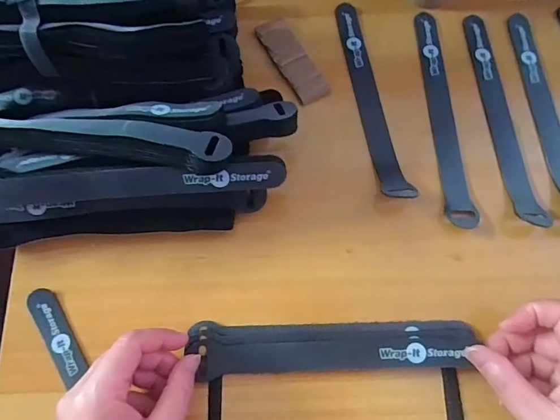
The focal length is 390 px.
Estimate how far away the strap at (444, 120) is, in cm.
33.7
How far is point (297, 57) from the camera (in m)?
0.35
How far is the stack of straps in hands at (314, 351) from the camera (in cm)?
27.5
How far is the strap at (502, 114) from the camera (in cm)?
33.1
